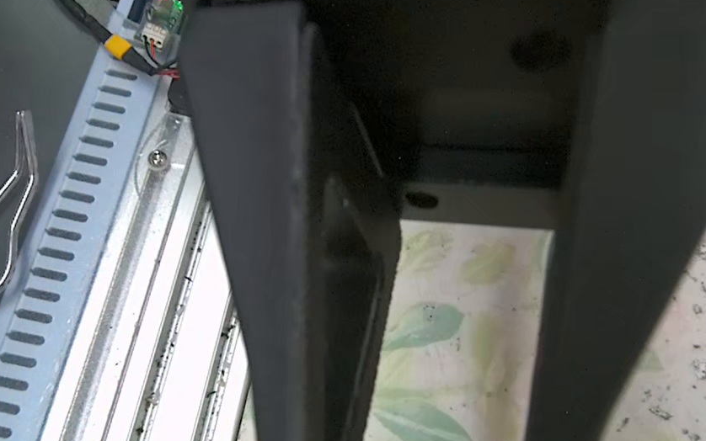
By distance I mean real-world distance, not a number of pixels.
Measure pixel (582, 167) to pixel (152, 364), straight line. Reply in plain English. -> Pixel (152, 364) lies at a distance from pixel (582, 167) of about 10.3 inches.
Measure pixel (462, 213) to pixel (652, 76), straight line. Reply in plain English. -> Pixel (652, 76) lies at a distance from pixel (462, 213) of about 2.5 inches.
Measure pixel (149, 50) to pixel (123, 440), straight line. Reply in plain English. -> Pixel (123, 440) lies at a distance from pixel (149, 50) of about 8.2 inches.
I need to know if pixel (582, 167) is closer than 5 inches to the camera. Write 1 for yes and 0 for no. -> 1
